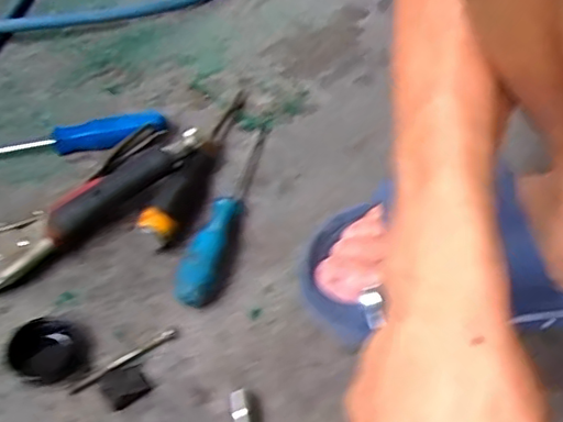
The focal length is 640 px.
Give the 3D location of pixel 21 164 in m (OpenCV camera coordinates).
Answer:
(-0.227, -0.041, 0.558)

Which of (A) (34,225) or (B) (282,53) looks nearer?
(A) (34,225)

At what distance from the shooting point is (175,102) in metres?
0.617

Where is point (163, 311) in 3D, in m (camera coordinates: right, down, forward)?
(-0.084, 0.072, 0.458)

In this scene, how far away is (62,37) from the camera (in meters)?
0.685

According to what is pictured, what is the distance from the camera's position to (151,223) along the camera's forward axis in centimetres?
47.7

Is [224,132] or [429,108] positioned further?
[224,132]

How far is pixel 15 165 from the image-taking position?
557 millimetres

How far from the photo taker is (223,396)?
41.4 cm

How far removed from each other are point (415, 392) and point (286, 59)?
17.70 inches

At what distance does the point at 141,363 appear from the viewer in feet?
1.405

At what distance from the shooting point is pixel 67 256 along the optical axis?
19.03 inches

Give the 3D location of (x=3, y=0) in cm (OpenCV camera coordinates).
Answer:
(-33.0, -25.0, 75.8)

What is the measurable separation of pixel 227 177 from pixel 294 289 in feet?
0.409

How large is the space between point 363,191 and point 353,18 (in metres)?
0.274

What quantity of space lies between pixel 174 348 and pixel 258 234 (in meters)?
0.114

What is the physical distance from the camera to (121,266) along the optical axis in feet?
1.591

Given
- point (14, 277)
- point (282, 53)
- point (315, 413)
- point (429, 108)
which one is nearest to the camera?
point (429, 108)

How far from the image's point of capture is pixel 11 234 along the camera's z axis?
48.5cm

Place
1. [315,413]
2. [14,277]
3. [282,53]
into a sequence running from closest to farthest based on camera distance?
1. [315,413]
2. [14,277]
3. [282,53]

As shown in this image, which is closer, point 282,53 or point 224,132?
point 224,132

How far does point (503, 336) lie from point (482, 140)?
0.276 ft

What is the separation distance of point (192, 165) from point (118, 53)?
0.210 m
